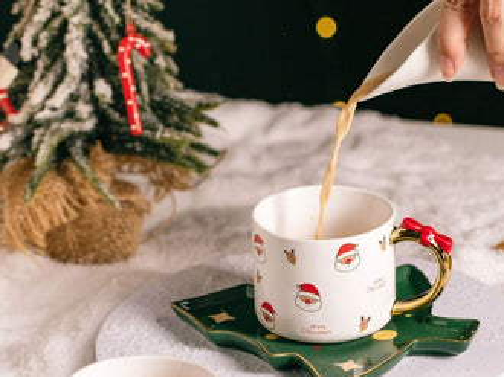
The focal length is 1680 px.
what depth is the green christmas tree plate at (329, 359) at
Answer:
1.007 m
